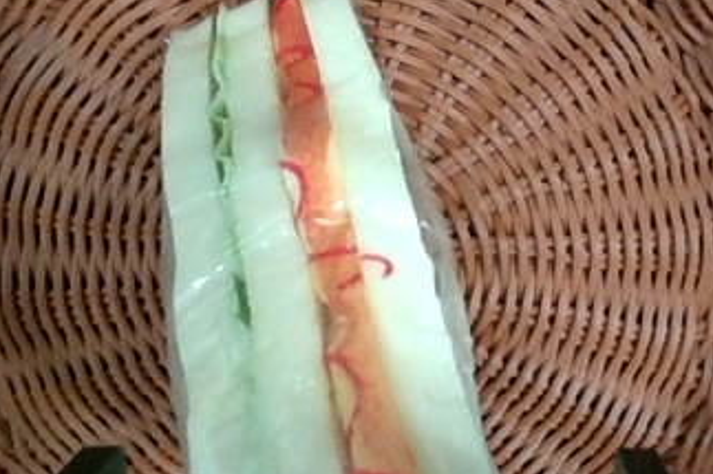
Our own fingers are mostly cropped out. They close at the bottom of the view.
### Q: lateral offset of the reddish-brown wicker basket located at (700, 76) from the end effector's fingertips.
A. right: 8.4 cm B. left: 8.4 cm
A. right: 8.4 cm

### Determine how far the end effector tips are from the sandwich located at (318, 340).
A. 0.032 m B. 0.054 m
A. 0.032 m

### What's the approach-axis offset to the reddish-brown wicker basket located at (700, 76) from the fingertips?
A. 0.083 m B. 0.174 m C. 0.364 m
A. 0.083 m

